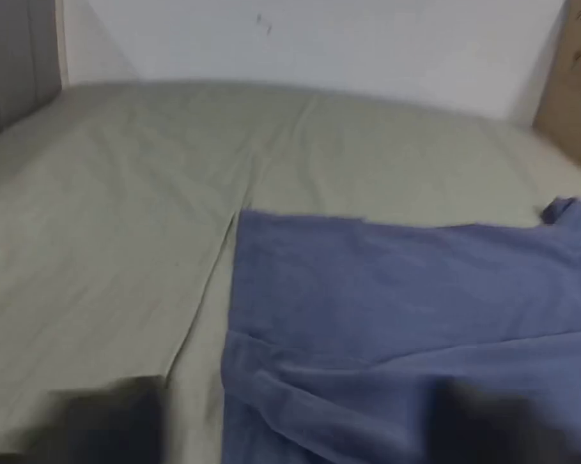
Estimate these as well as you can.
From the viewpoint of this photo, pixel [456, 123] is 875 mm away.
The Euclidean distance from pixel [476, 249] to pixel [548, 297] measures 113 mm.
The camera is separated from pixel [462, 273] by 388 mm.
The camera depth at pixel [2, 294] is 291 mm.
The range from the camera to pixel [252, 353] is 284 mm.
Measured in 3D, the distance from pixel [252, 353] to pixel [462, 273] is 256 mm.
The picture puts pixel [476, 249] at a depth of 429 mm.
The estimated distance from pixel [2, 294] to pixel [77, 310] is 97 mm.
